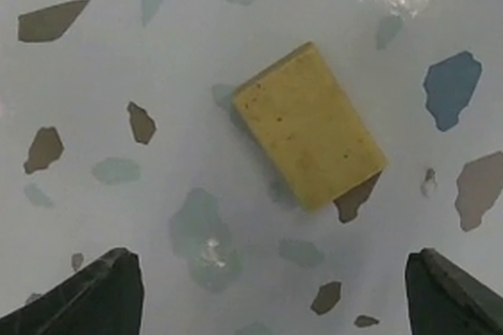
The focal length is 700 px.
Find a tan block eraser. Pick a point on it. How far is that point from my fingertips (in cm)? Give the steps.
Where the fingertips would meet: at (269, 266), depth ≈ 14.9 cm
Tan block eraser: at (295, 107), depth ≈ 15.4 cm
Ahead = object depth - fingertip depth = 15.4 - 14.9 = 0.5 cm
Right of the fingertips ≈ 0.6 cm
Down from the fingertips ≈ -3.4 cm
Straight-line distance = √(ahead² + right² + down²) = √(0.5² + 0.6² + (-3.4)²) = 3.5 cm
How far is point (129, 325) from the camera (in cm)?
14.1
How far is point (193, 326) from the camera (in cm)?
18.5
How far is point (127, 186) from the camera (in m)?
0.173
